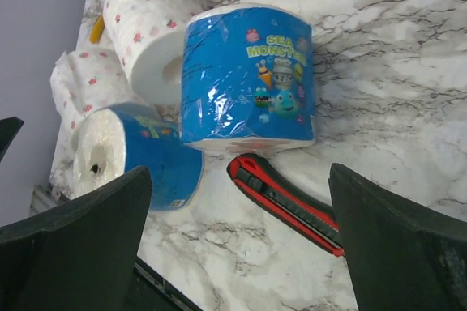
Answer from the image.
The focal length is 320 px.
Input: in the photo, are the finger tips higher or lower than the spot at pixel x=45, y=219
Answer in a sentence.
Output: In the photo, the finger tips appear higher than the spot at pixel x=45, y=219.
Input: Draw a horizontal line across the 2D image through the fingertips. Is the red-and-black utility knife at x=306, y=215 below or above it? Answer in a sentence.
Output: The red-and-black utility knife at x=306, y=215 appears below the fingertips in the 2D image.
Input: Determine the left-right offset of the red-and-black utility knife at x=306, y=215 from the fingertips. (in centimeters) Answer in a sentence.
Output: Lining my fingers up with the red-and-black utility knife at x=306, y=215 takes a sideways move of 5.4 cm to the right.
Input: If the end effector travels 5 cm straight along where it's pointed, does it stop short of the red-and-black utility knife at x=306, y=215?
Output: No.
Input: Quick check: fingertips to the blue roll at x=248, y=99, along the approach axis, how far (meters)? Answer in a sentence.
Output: Along the gripper's pointing direction, the blue roll at x=248, y=99 lies ahead of the fingertips by 0.077 m.
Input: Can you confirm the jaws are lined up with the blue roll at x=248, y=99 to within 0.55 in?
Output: No.
